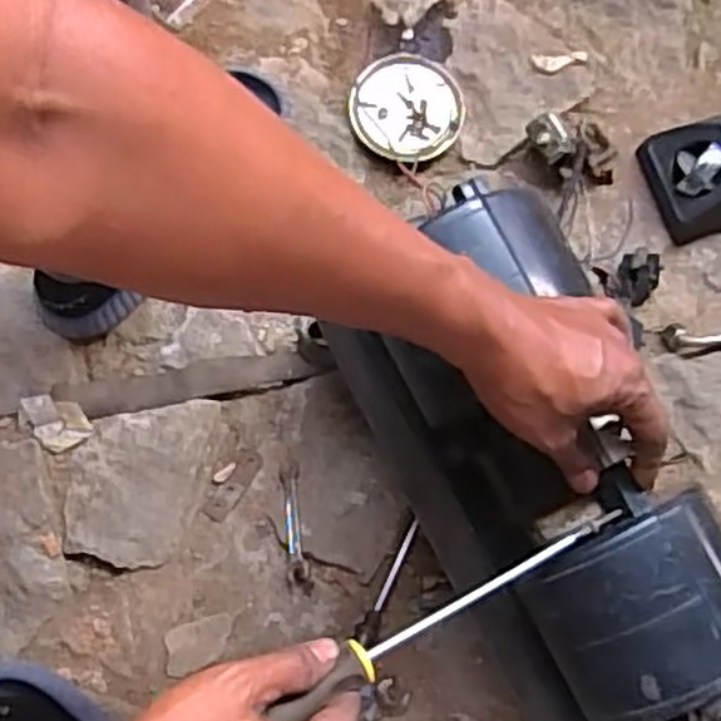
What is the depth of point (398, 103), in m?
0.844
